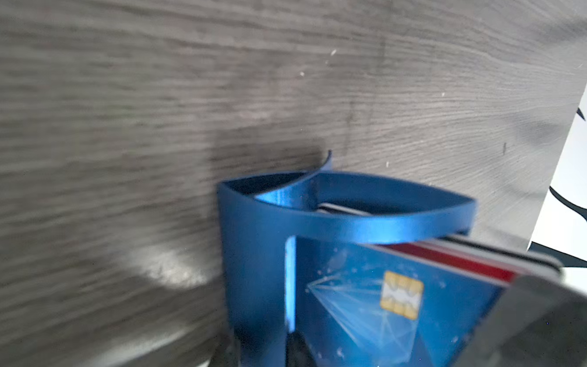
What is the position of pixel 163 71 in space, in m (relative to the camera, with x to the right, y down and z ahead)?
(-0.028, -0.023, 0.061)

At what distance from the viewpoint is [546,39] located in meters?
0.263

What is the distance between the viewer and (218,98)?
2.83 inches

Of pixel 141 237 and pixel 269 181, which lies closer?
pixel 141 237

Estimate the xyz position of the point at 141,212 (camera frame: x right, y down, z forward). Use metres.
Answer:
(-0.036, 0.006, 0.066)

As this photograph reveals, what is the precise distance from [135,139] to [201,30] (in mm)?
27

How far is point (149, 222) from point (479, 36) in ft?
0.609

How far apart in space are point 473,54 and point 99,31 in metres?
0.181

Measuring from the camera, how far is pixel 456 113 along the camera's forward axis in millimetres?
178

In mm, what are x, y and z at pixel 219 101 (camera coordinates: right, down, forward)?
(-19, -19, 72)

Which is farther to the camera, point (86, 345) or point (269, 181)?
point (269, 181)

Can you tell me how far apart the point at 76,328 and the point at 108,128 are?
0.044 m

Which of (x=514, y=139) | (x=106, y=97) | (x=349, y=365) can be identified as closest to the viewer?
(x=106, y=97)

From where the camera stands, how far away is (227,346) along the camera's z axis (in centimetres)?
8.2

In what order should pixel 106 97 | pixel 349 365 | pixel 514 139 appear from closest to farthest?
pixel 106 97 < pixel 349 365 < pixel 514 139

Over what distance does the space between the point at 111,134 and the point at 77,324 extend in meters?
0.042

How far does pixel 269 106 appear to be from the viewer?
8.4cm

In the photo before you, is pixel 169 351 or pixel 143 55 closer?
pixel 143 55

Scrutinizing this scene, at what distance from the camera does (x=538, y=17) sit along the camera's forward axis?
232 millimetres

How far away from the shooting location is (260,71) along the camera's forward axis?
0.257 feet

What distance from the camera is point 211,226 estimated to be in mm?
82

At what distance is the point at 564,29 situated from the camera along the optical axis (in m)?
0.297
